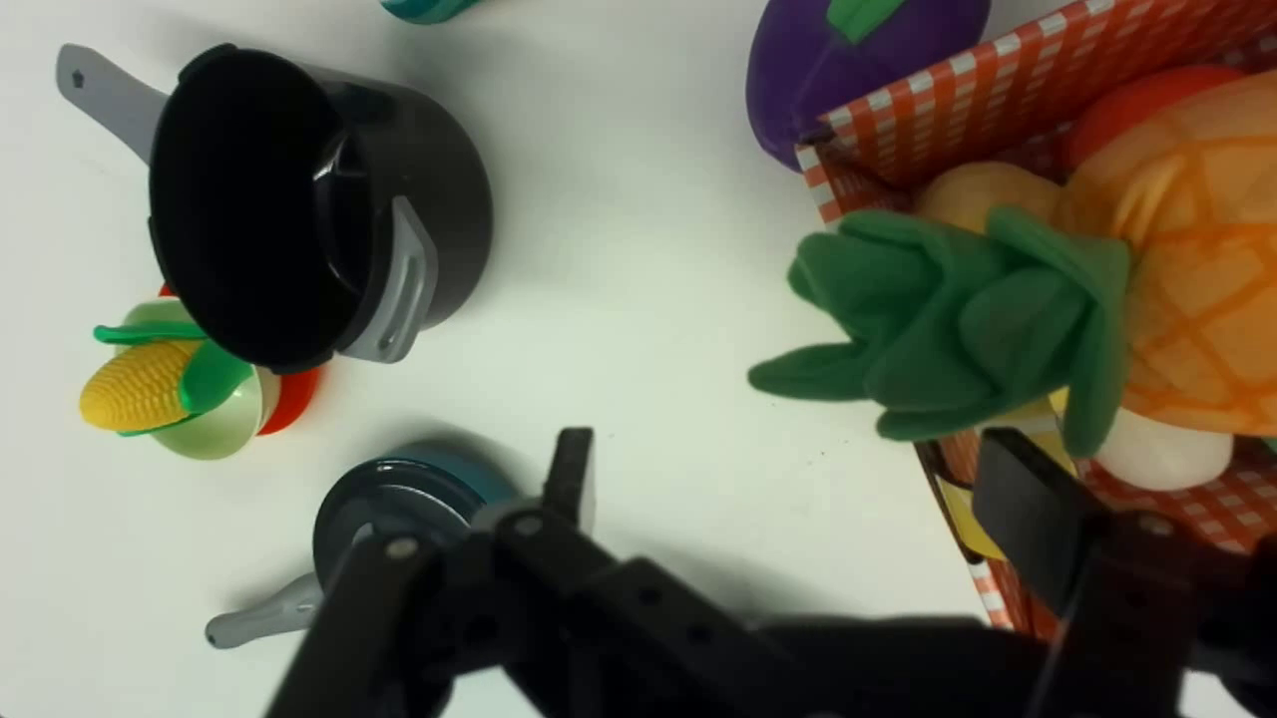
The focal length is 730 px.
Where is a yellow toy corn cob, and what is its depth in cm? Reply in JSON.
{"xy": [131, 400], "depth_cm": 31.5}
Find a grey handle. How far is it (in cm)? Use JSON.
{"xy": [100, 88], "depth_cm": 29.9}
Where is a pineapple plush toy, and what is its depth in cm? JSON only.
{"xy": [1105, 295], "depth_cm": 14.9}
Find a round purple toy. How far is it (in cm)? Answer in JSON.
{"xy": [835, 46], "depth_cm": 22.6}
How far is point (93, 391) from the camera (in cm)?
31.0
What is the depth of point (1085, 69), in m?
0.209
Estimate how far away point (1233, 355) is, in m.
0.153
